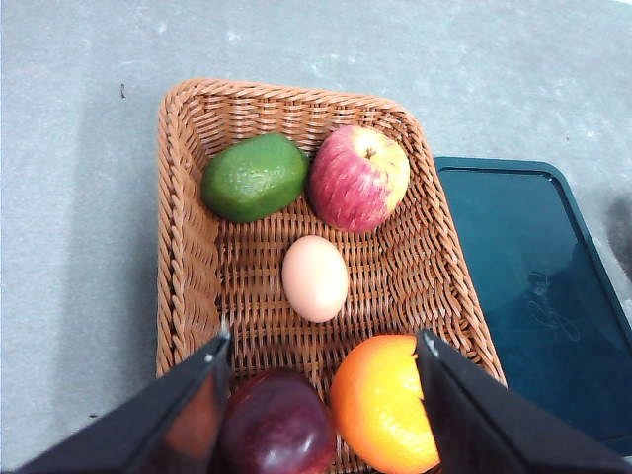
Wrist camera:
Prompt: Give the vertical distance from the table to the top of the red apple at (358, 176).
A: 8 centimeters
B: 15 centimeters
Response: A

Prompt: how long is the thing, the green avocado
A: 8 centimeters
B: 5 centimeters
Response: A

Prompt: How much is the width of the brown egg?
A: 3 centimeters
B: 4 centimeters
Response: B

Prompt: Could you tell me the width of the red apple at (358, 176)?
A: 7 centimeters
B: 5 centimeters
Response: A

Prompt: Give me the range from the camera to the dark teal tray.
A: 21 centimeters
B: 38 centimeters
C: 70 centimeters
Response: B

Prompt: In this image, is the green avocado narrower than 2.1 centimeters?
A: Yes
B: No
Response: B

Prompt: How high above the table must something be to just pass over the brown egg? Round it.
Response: 5 centimeters

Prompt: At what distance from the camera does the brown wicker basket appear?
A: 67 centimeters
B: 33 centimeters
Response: B

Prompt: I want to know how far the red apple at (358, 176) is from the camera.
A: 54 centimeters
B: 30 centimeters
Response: B

